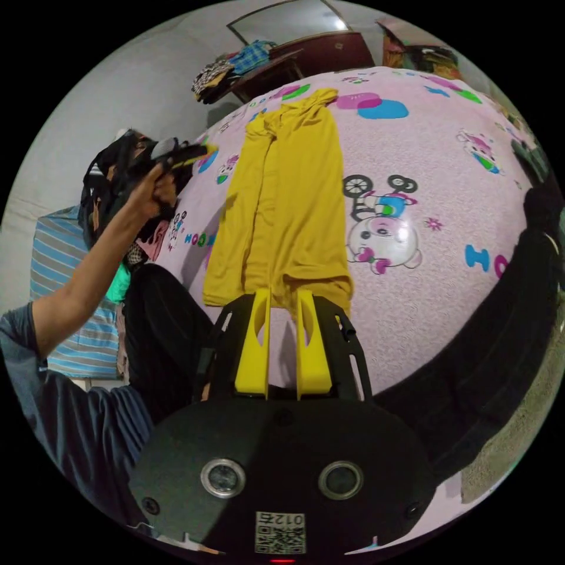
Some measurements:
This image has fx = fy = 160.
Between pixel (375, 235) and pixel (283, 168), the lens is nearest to pixel (375, 235).
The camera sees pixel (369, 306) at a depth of 18.1 centimeters.
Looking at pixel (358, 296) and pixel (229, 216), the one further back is pixel (229, 216).
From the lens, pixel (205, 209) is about 41.4 centimeters away.
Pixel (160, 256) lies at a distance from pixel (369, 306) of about 71.6 centimeters.
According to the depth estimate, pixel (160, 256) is 55.6 centimeters from the camera.
